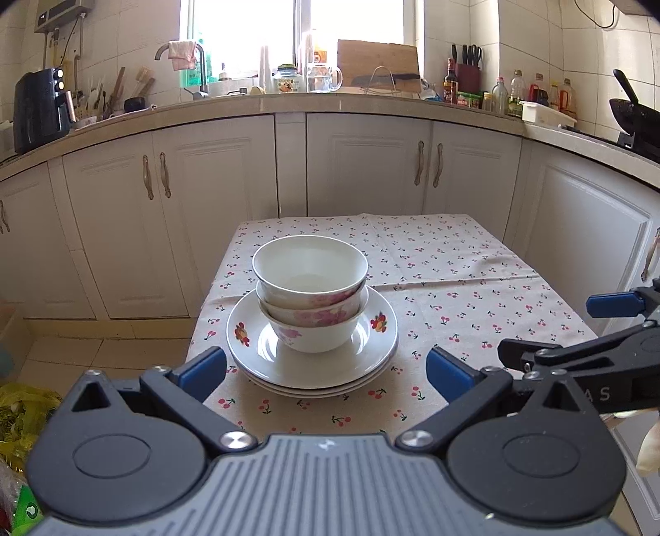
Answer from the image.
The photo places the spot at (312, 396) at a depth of 25.6 cm.
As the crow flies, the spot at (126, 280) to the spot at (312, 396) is 101.1 cm.
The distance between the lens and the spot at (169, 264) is 95.6 cm.
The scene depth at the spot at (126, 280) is 95.9 cm.
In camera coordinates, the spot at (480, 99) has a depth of 104.0 cm.
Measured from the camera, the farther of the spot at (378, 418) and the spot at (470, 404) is the spot at (378, 418).
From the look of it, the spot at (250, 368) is 26.9 cm from the camera.
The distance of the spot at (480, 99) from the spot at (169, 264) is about 139.6 cm.
